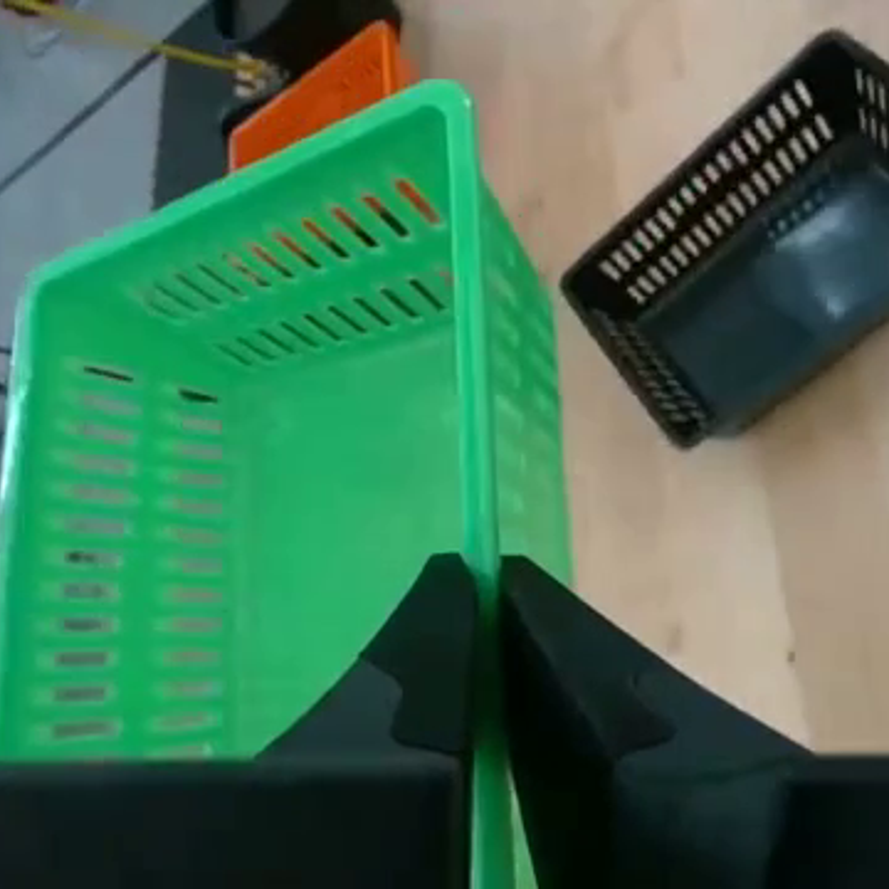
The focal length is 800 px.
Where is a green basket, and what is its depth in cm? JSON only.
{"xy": [285, 428], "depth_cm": 20.0}
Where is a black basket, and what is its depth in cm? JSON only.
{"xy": [845, 193], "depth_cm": 36.6}
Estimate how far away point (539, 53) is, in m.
0.509
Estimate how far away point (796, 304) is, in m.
0.369
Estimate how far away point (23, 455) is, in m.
0.166
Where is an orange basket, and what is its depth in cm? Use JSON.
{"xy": [361, 72], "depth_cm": 52.6}
